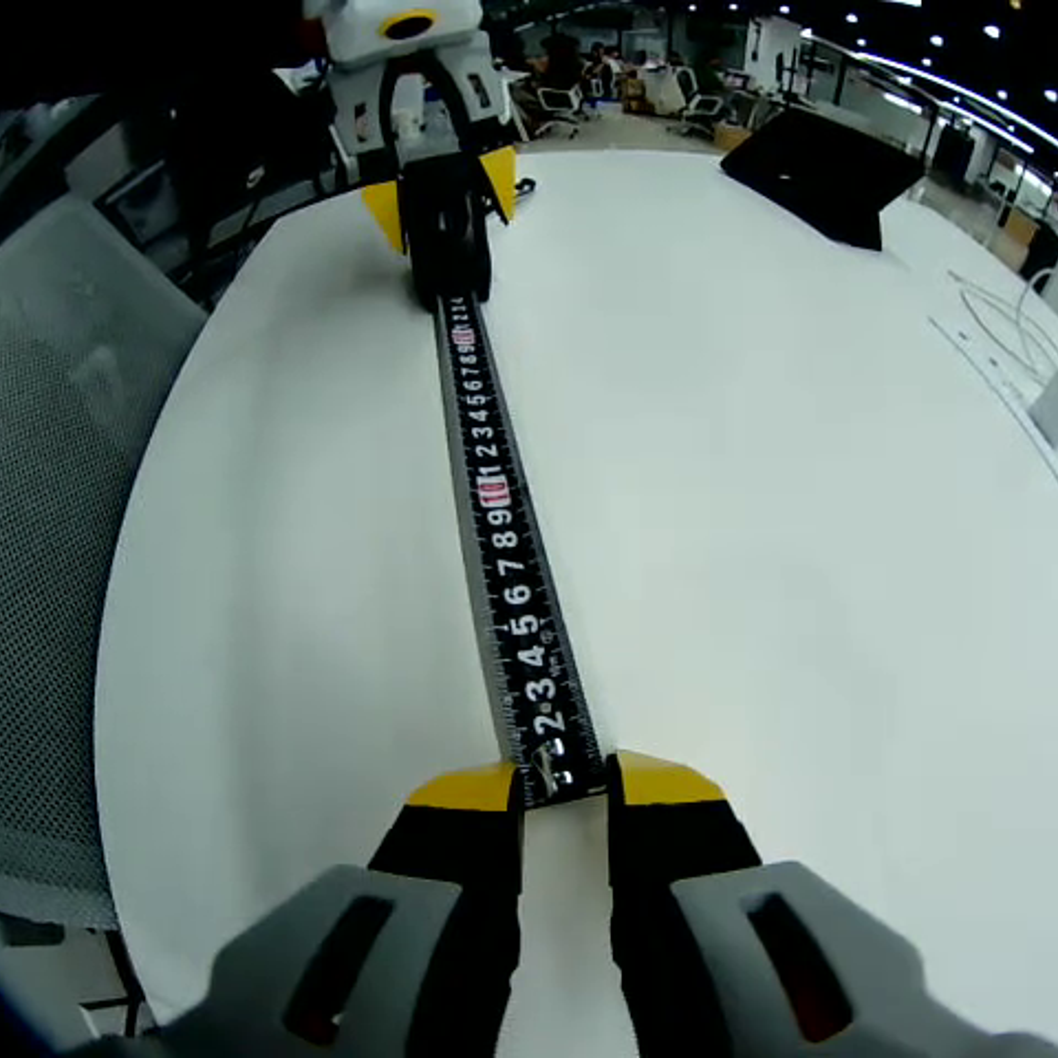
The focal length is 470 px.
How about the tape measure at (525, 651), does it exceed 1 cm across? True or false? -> True
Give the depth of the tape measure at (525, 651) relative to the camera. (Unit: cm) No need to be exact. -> Around 13 cm
